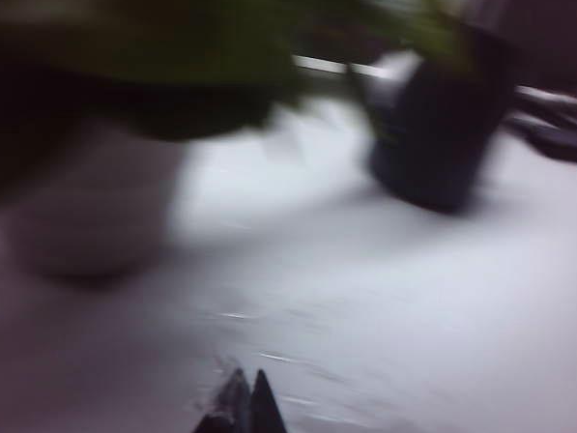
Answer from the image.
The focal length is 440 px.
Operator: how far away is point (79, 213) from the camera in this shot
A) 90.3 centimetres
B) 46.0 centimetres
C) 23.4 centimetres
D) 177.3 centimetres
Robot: C)
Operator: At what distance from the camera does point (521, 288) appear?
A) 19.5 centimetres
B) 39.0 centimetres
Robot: B)
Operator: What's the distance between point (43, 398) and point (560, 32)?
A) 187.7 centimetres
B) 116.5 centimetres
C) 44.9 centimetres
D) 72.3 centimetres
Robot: B)
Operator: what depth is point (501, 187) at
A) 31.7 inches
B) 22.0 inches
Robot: B)
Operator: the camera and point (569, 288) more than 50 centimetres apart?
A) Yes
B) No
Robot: B)
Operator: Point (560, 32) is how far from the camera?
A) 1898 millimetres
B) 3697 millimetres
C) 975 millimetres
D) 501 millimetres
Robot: C)
